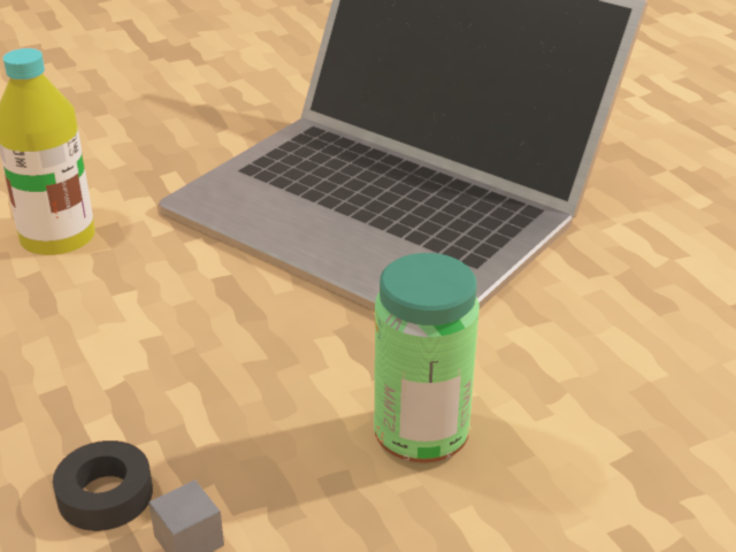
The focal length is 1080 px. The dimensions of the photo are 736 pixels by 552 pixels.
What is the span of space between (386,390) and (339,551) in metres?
0.10

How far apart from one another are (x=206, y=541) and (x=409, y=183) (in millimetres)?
442

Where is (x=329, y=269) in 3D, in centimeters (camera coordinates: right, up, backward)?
(-3.1, 0.5, -88.3)

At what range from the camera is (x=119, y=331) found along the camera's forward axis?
83.4cm

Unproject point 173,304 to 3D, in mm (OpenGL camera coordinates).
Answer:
(-156, -23, -864)

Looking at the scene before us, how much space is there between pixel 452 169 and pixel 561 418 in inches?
12.89

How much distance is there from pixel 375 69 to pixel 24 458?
518 mm

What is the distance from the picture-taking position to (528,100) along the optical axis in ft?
3.18

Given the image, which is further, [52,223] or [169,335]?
[52,223]

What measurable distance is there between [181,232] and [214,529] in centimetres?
36.1

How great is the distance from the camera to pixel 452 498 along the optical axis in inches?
27.43

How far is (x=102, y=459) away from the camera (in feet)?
2.30

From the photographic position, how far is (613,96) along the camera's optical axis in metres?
0.93

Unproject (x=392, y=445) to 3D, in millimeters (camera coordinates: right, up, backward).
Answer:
(16, -112, -715)

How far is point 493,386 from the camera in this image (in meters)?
0.79

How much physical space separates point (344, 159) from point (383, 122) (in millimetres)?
57

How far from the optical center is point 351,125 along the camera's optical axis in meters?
1.07

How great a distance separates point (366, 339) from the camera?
828 millimetres

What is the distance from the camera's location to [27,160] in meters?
0.86
